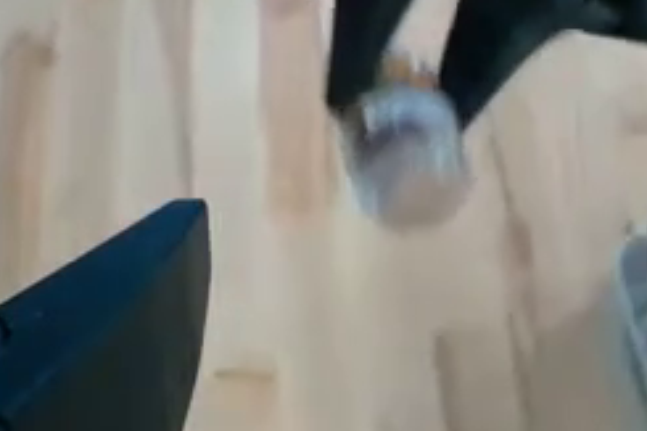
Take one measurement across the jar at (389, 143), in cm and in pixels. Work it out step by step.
True size: about 4.3 cm
Edge pixels: (346, 152), (460, 130)
Size in the image = sqrt((460 - 346)^2 + (152 - 130)^2) = 116 px
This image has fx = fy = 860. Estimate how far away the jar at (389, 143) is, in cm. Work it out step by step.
Depth = focal length * true size / size in the image = 860 * 4.3 / 116 = 31.9 cm
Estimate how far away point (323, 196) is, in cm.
52.0
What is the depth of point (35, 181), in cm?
51.9
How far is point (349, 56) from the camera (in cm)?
30.8
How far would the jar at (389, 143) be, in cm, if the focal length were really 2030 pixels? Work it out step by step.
Depth = focal length * true size / size in the image = 2030 * 4.3 / 116 = 75.2 cm
